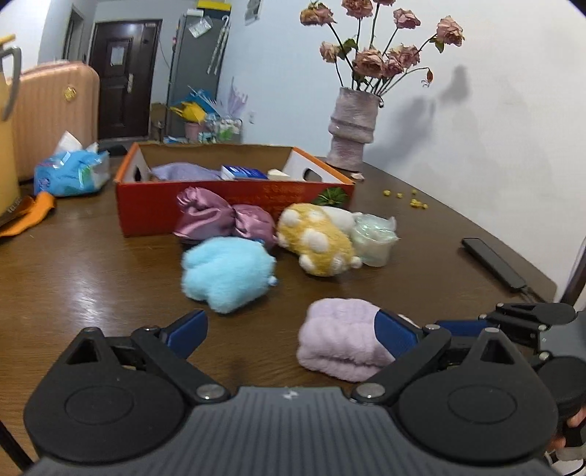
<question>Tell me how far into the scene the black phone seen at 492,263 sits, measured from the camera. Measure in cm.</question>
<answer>approx. 39.2 centimetres</answer>
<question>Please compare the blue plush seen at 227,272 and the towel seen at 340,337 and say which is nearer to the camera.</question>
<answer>the towel</answer>
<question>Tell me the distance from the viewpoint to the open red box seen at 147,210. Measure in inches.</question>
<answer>approx. 11.2 inches</answer>
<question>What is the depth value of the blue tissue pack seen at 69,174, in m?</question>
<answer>approx. 0.327 metres</answer>
